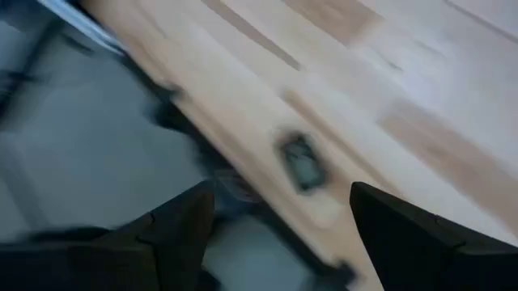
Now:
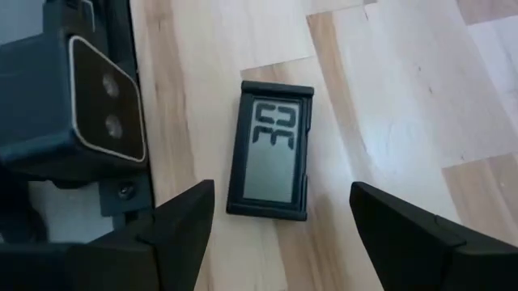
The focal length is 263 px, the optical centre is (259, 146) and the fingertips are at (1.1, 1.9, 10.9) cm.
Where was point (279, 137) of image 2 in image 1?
[300, 156]
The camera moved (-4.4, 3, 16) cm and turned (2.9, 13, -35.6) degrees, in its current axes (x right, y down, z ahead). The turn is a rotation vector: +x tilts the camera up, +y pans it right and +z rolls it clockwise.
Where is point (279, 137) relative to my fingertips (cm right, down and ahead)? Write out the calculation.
In image 1: (300, 156)
Lens distortion: small
Corrected for the turn = (300, 156) rotated by (-2.9, -13, 35.6) degrees = (226, 172)
Shift in x = 226 − 279 = -53 px
Pixels from centre = 226 − 259 = -33 px
Depth = (focal length × move right − pixels from centre × move ahead) / shift = (263 × (-4.4) − (-33) × 16) / (-53) = (-1157.2 − (-528)) / (-53) = -629.2 / (-53) = 11.9 cm
Right of the camera = (x − centre x) × depth / focal length = (279 − 259) × 11.9 / 263 = 0.9 cm
Down from the camera = (y − centre y) × depth / focal length = (137 − 146) × 11.9 / 263 = -0.4 cm
Offset = (right, down, depth) − fingertips = (0.9, -0.4, 11.9) − (1.1, 1.9, 10.9) = (-0.2, -2.3, 1.0) cm
If I closed now, would that point be between the fingertips? no
